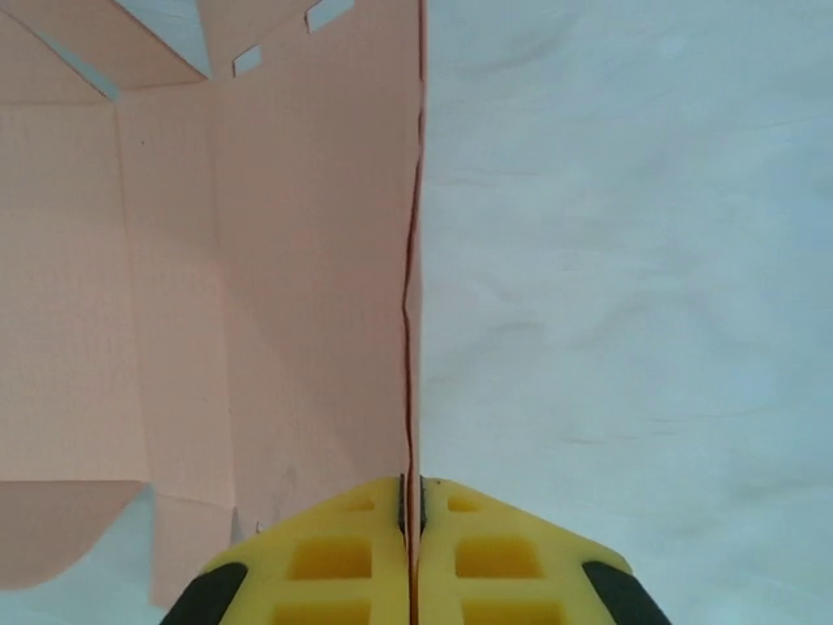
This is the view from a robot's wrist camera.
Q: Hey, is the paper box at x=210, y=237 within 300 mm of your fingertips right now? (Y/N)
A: Y.
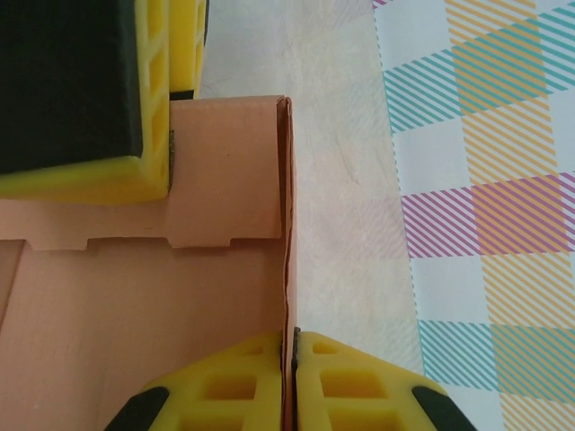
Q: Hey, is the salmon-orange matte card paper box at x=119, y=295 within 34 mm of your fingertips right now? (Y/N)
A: N.
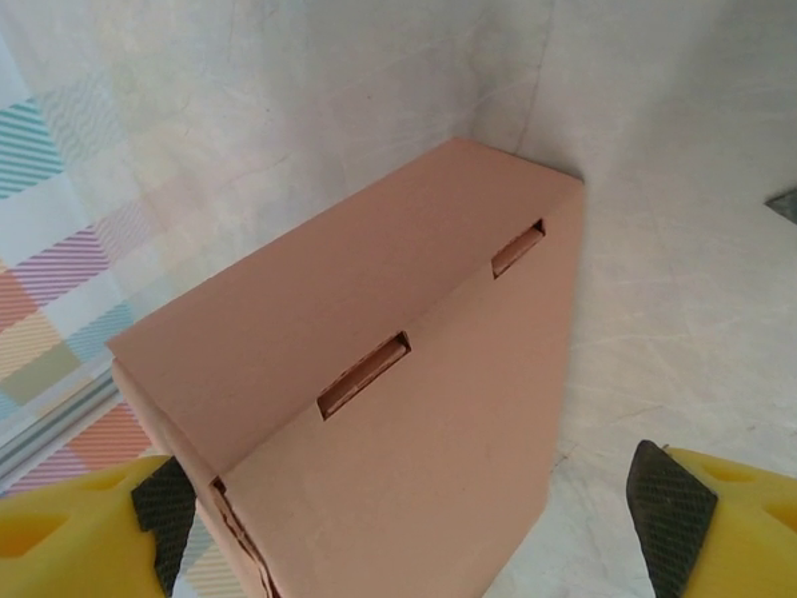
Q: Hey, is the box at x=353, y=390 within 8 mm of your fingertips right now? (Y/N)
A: N.
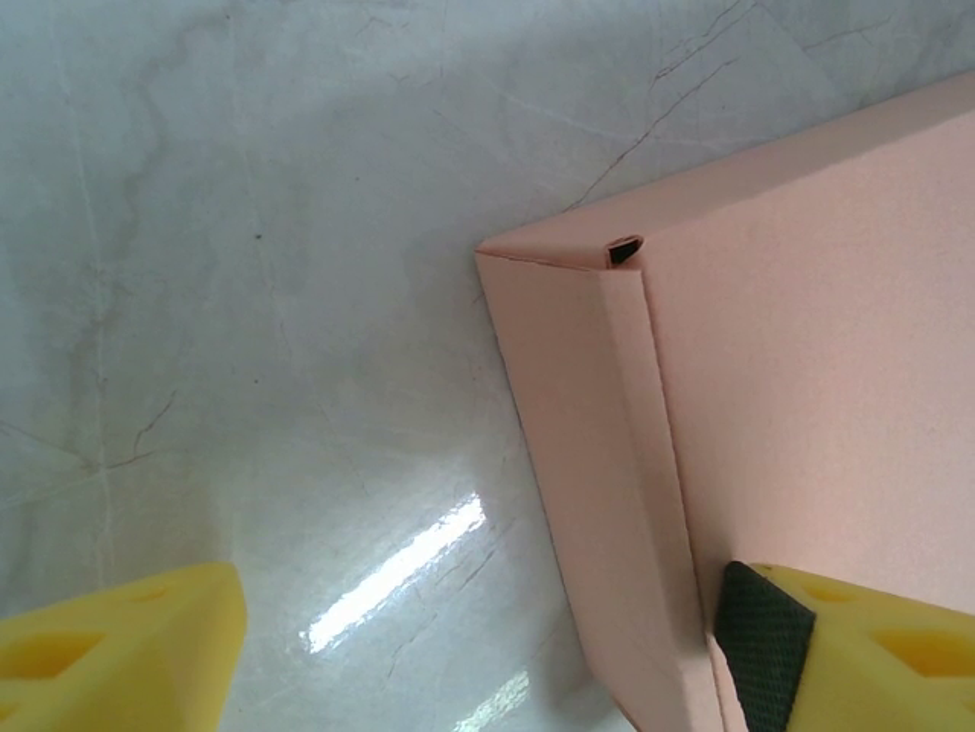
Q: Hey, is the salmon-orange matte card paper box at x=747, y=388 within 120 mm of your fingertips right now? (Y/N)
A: Y.
